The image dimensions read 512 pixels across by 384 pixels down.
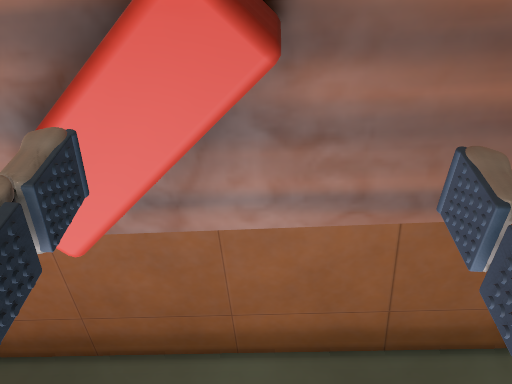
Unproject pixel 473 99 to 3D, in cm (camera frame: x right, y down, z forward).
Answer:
(11.7, -5.0, 25.4)

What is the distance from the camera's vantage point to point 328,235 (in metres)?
1.312

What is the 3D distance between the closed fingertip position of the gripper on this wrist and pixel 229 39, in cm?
7.5

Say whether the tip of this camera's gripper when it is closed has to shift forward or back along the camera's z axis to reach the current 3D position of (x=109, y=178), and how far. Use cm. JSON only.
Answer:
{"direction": "forward", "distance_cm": 9.2}

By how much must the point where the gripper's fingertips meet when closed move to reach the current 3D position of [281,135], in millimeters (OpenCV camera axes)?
(12, -25, 131)

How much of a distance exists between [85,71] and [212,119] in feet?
0.189

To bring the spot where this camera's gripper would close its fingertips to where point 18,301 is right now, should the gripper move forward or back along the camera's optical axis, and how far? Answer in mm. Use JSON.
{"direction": "back", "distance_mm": 33}

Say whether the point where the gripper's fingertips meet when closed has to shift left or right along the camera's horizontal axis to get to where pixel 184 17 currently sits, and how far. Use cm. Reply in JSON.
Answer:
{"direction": "left", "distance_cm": 3.0}

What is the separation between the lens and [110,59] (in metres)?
0.196

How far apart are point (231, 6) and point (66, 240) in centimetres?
15.4

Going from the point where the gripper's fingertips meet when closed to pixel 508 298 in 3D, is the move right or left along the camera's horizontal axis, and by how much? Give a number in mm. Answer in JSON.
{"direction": "right", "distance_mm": 53}

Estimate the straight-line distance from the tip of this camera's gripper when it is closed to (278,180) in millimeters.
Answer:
150

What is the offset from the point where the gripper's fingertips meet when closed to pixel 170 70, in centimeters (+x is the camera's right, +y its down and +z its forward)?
(-3.8, -4.4, 5.8)

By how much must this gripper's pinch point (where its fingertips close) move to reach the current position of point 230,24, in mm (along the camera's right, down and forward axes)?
(-13, -59, 46)

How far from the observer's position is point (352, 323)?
152.7cm

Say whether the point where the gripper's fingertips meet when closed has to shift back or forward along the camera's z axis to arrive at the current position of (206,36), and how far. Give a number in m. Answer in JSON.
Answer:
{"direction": "forward", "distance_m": 0.049}

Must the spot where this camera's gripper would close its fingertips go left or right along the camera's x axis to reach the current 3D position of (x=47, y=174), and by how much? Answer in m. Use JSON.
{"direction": "left", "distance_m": 0.054}

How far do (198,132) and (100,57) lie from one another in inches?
2.04

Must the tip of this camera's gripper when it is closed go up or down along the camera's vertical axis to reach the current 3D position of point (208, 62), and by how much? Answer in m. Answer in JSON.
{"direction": "up", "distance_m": 0.047}

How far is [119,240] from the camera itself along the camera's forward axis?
1349mm
